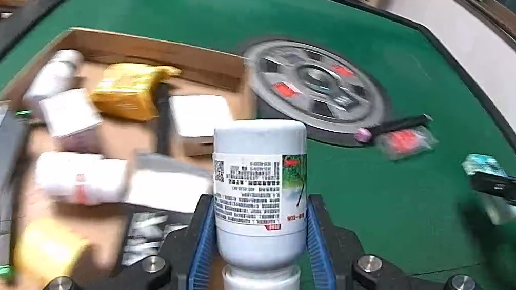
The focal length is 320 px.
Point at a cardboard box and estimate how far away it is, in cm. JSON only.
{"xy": [155, 47], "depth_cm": 30.8}
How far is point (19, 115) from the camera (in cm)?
21.3
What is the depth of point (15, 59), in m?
0.283
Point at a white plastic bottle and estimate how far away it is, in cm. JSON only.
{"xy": [259, 186], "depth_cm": 9.6}
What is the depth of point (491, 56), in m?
1.172
